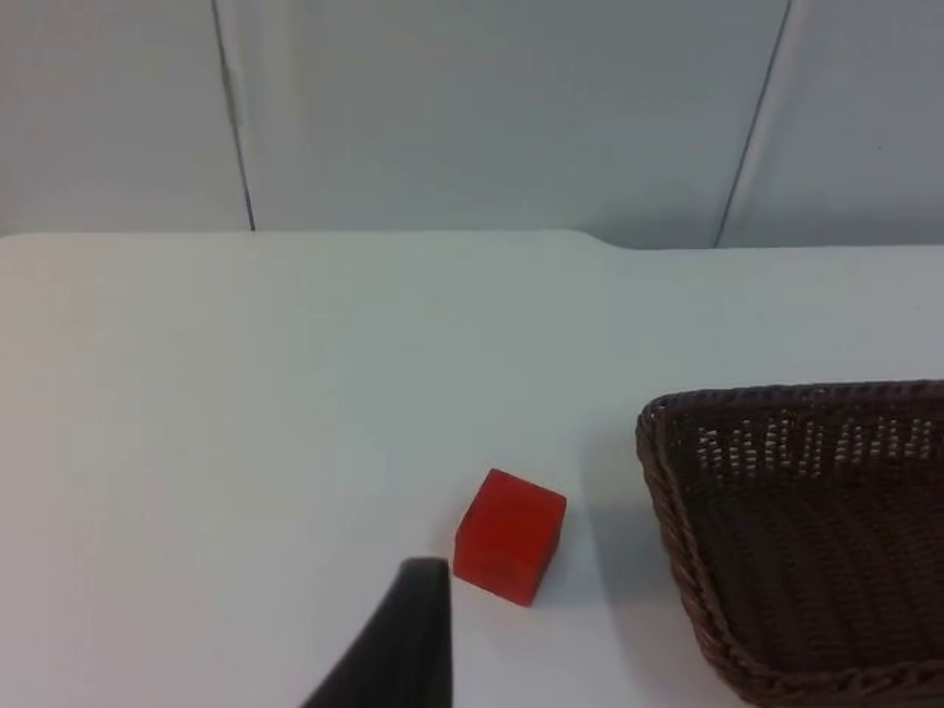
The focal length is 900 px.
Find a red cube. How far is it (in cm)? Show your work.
Location: (509, 530)
Edges: (485, 587), (531, 484)
Size in the image = √((531 − 485)² + (587 − 484)²) = 113 px
True size ≈ 6.5 cm
Depth = focal length × true size / size in the image = 900 × 6.5 / 113 = 51.8 cm
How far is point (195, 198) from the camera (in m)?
0.71
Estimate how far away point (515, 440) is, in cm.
60.4
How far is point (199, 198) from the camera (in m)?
0.72
